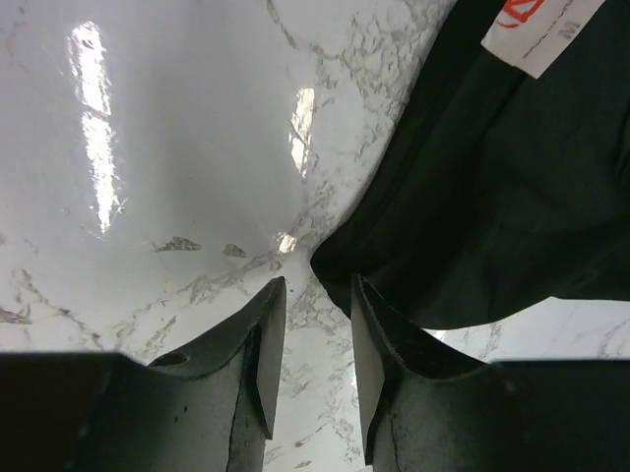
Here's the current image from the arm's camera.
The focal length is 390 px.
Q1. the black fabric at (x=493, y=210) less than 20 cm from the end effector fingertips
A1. yep

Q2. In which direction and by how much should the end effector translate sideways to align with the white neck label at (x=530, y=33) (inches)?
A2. 2.5 in right

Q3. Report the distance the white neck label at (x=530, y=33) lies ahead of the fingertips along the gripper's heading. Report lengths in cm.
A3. 3.8 cm

